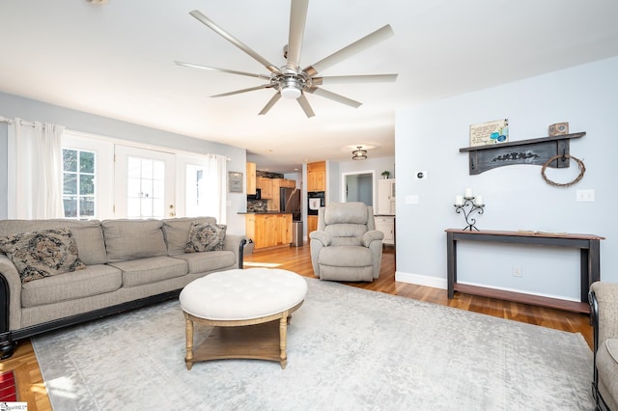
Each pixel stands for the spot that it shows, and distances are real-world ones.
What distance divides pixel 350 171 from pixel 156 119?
5338 millimetres

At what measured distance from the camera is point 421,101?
344 cm

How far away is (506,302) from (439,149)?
192 centimetres

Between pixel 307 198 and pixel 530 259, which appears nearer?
pixel 530 259

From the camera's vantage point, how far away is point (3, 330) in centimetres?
180

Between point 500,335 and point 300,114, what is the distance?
337cm

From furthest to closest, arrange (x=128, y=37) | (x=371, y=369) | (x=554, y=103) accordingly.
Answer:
(x=554, y=103) → (x=128, y=37) → (x=371, y=369)

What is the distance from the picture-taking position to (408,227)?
3.65 metres

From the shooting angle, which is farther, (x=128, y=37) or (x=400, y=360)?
(x=128, y=37)

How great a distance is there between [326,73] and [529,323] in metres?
2.98

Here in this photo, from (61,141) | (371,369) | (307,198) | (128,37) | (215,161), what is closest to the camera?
(371,369)

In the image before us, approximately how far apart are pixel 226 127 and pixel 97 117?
1.83 metres

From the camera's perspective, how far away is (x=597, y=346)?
1.27 m

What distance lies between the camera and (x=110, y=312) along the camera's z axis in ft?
7.67

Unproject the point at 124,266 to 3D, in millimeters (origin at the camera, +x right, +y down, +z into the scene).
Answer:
(-1791, 594, 2549)

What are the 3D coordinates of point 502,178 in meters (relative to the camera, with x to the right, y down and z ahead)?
(2.20, -0.30, 3.00)

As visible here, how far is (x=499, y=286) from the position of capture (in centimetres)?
304

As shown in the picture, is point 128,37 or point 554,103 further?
point 554,103

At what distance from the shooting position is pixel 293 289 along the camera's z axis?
1.84 m

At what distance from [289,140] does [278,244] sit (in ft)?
9.42

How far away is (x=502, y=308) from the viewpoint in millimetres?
2689

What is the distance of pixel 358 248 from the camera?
3.58 meters

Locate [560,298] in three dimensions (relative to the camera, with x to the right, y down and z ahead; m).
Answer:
(2.58, 0.96, 2.70)
